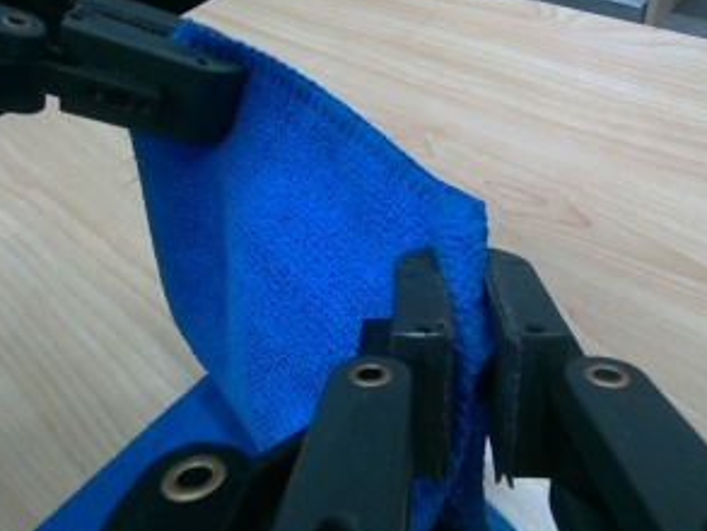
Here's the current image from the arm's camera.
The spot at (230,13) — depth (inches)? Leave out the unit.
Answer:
18.6
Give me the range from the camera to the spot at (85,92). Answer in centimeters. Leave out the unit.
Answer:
12.7
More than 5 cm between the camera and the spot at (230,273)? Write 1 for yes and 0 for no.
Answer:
1
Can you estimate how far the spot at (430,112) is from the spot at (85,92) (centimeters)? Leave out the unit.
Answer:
23.7
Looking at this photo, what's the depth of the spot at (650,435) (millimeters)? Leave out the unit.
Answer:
53
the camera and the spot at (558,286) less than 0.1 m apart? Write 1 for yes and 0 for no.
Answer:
0
